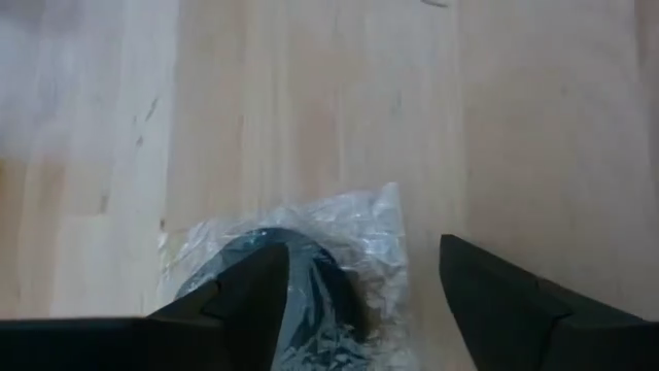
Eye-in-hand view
* **the spot at <284, 227>/the spot at <118, 273> farther from lens:** the spot at <118, 273>
* **measured distance the spot at <341, 45> to the spot at <284, 227>:** 77 mm
* **measured depth of the spot at <376, 141>:** 124 mm
* **farther-by the spot at <341, 45> vs the spot at <598, 110>:** 38 mm
* **the spot at <118, 273> to the spot at <457, 158> dist:** 176 mm
* **depth of the spot at <126, 205>:** 178 mm
* **the spot at <376, 141> ↔ the spot at <598, 110> distance:** 68 mm
